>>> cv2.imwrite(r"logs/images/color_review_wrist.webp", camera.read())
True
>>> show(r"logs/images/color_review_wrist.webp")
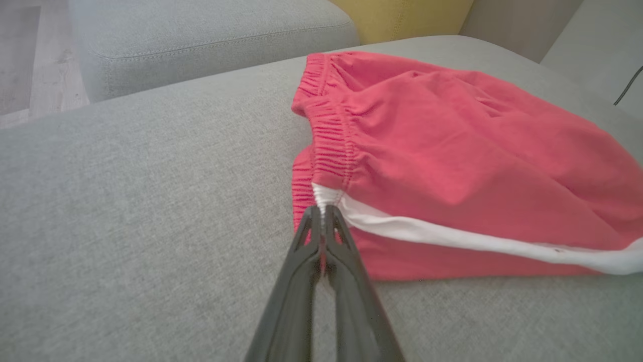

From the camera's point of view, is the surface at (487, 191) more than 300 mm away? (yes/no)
no

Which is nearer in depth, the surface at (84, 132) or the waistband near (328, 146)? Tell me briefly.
The waistband near (328, 146) is nearer.

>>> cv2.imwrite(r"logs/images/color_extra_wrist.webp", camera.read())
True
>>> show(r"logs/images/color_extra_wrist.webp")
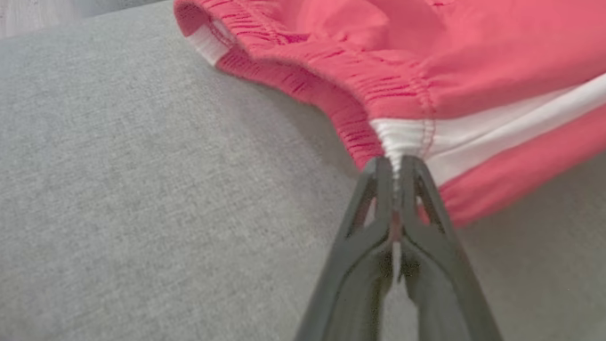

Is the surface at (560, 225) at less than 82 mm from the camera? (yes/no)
no

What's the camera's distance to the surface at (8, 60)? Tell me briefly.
267 mm from the camera.

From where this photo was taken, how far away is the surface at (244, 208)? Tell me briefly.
About 180 mm from the camera.

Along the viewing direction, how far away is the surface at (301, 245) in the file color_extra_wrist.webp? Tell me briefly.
Approximately 168 mm.

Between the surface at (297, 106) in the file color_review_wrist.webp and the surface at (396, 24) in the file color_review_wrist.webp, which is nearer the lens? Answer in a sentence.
Pretty sure it's the surface at (297, 106) in the file color_review_wrist.webp.

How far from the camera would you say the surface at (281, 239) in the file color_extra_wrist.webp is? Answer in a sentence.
The camera is 170 mm from the surface at (281, 239) in the file color_extra_wrist.webp.

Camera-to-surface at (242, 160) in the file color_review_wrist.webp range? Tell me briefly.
172 mm.

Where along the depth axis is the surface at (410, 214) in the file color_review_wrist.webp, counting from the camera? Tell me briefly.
Approximately 119 mm.

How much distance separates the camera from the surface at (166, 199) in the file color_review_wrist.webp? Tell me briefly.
Depth: 147 mm.

